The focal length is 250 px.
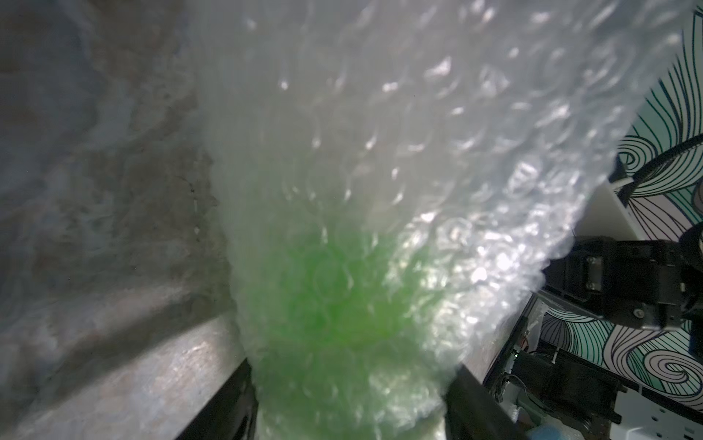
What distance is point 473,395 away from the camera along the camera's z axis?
0.235 feet

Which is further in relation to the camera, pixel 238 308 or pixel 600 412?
pixel 600 412

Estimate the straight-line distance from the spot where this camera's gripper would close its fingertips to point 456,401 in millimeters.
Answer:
39

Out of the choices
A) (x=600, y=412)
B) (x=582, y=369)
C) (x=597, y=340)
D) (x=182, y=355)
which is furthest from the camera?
(x=597, y=340)

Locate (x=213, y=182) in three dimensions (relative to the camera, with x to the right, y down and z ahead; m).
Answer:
(-0.049, -0.013, 0.089)

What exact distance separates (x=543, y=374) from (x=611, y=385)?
8.4 cm

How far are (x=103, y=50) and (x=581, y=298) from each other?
317 millimetres

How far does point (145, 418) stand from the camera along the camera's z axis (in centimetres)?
9.2

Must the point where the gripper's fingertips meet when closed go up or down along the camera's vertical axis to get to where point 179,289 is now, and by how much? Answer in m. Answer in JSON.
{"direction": "up", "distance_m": 0.027}

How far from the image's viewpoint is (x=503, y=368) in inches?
17.33

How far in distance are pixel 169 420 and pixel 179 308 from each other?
45 mm

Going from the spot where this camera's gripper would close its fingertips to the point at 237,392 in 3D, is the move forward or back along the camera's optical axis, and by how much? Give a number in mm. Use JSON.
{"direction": "back", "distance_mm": 19}

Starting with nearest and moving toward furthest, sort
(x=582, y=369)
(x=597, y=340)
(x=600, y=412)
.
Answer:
(x=600, y=412), (x=582, y=369), (x=597, y=340)

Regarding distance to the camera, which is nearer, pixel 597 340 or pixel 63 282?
pixel 63 282

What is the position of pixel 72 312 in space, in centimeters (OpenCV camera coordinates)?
(-8.3, 2.6, 7.4)

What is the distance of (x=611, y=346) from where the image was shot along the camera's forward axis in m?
0.595

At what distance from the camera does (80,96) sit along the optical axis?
0.065 m

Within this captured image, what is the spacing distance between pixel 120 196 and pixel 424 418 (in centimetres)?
11.2

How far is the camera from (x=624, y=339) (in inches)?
22.44

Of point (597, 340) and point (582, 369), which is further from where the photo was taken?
point (597, 340)

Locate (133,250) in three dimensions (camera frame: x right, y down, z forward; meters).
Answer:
(-0.070, 0.009, 0.080)

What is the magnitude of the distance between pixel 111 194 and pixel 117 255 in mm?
18

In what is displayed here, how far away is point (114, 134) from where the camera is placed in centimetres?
7.1

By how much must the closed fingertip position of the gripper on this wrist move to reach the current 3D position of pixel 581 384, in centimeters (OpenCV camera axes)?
(38.1, 19.8, 30.4)

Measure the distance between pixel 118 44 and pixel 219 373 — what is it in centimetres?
11.6

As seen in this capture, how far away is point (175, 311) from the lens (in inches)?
3.59

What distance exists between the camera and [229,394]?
0.243 ft
